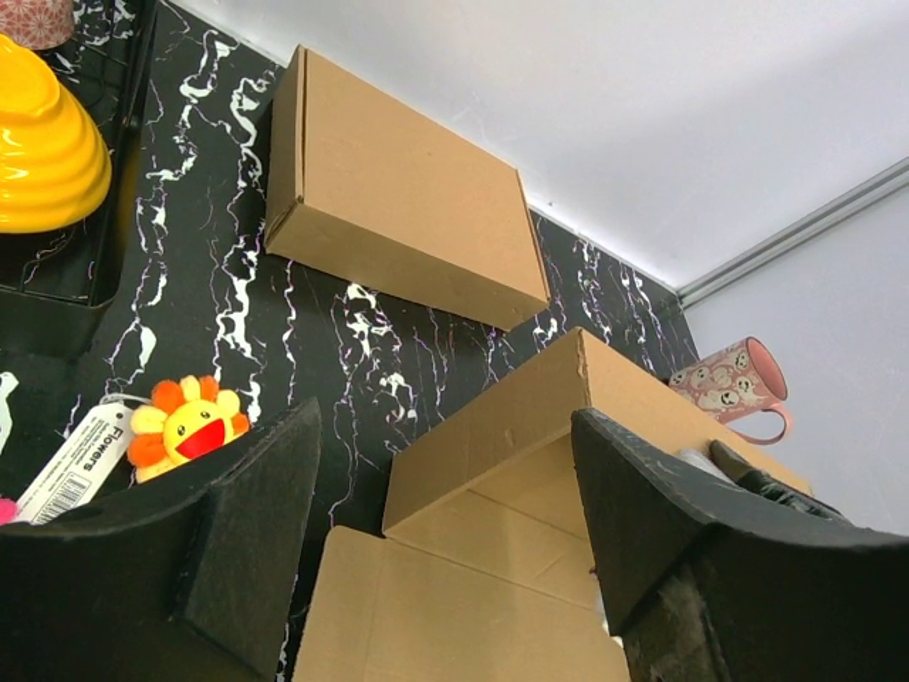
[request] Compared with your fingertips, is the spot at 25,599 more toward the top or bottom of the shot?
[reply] The spot at 25,599 is nearer the bottom of the shot than the fingertips.
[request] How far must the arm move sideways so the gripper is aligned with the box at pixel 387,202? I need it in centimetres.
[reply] Around 5.6 cm to the left.
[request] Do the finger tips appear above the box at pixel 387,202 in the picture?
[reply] No.
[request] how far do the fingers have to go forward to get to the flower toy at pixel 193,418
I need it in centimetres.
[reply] 8.4 cm.
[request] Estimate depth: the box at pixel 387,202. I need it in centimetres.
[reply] Depth: 44.3 cm.
